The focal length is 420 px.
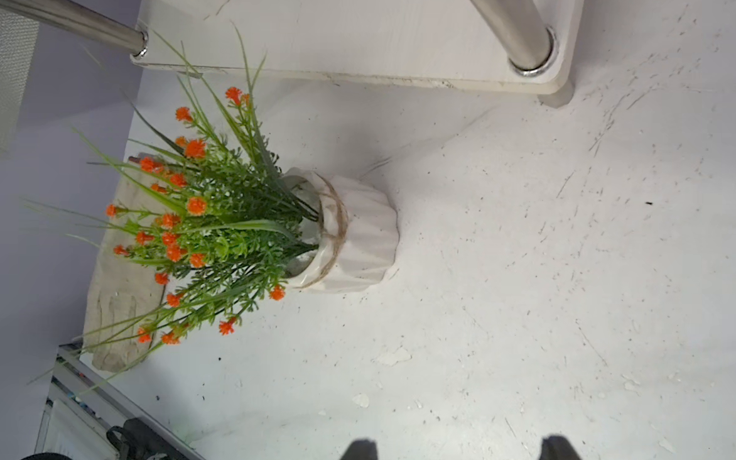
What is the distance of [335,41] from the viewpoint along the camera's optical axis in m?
0.342

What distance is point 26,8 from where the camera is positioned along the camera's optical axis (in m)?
0.465

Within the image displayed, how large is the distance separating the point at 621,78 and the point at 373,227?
0.681ft

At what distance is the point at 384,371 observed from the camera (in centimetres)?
36.1

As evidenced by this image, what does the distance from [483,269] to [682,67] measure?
18.7 cm

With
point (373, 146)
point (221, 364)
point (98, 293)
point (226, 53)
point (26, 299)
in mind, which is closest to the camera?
point (373, 146)

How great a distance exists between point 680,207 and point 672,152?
0.110ft

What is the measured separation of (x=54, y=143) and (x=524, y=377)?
66.7 cm

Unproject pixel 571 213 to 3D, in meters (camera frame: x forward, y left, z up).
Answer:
(0.275, -0.143, 0.011)

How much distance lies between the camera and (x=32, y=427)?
730mm

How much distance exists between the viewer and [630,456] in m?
0.238

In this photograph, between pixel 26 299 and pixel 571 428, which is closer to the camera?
pixel 571 428

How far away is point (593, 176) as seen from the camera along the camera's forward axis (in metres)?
0.267

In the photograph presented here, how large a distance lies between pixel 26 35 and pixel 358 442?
1.878 ft

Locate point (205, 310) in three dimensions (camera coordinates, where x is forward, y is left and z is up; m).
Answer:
(0.282, 0.094, -0.045)

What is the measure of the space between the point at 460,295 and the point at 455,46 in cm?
17.0

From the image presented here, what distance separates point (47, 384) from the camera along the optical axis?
727mm

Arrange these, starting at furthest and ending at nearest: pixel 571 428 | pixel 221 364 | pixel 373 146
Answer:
1. pixel 221 364
2. pixel 373 146
3. pixel 571 428

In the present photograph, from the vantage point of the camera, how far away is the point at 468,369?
1.025 feet

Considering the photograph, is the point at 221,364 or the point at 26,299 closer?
the point at 221,364

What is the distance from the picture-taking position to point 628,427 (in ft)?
0.790

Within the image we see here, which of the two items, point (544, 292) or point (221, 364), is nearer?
point (544, 292)

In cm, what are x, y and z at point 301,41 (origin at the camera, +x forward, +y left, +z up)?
(36.7, 5.1, 14.7)
